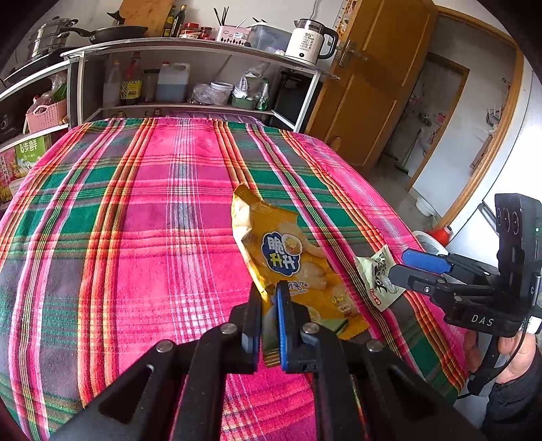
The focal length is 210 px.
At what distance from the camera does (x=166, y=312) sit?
0.11 meters

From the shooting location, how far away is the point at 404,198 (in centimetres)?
197.3

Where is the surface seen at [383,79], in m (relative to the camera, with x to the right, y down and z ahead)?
(0.724, -0.962, 0.886)

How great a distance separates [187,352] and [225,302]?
0.218 ft

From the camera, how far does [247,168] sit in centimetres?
26.9

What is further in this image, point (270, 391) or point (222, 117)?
point (222, 117)

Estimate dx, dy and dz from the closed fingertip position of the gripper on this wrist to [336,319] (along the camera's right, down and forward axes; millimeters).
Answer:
(50, 27, 5)

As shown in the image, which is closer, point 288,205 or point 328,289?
point 328,289

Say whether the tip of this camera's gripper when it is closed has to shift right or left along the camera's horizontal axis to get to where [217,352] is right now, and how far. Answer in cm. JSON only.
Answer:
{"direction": "left", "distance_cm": 1.7}

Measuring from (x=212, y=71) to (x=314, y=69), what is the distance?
583 millimetres

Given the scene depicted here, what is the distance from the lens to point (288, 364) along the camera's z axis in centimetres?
6.3

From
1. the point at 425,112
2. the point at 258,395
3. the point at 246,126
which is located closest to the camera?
the point at 258,395

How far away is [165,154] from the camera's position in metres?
0.24

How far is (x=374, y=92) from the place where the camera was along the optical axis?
3.139 ft

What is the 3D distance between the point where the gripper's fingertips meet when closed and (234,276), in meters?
0.03

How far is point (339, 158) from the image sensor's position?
42.0 cm

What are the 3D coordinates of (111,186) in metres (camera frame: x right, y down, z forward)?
(-0.164, -0.050, 0.170)

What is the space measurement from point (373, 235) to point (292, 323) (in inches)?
8.13

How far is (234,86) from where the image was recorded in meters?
0.94

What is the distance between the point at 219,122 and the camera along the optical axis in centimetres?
36.6

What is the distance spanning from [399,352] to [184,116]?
3.805ft

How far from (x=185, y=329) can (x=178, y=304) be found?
0.056ft

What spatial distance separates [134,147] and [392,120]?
164.6 centimetres

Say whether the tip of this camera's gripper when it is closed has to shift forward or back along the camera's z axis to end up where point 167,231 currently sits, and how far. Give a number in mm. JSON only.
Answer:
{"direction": "forward", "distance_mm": 27}

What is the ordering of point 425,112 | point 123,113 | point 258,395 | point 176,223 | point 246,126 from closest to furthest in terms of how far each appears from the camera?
point 258,395, point 176,223, point 246,126, point 123,113, point 425,112

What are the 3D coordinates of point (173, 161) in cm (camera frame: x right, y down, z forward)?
(-11.7, -8.8, 22.9)

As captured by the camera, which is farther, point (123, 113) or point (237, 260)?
point (123, 113)
